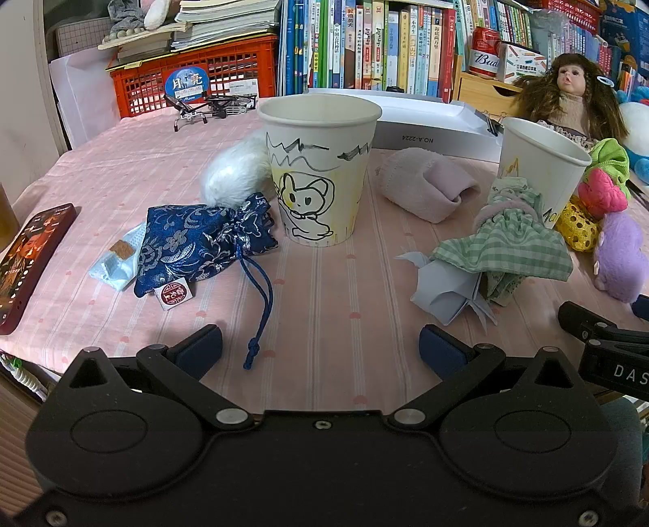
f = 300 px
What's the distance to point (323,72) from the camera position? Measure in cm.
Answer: 54 centimetres
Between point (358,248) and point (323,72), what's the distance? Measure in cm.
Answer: 50 centimetres
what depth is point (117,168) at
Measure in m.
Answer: 0.33 metres
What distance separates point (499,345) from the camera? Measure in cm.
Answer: 15 centimetres
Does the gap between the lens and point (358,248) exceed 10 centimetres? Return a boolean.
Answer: True
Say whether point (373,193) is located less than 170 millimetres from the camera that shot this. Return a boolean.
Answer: False
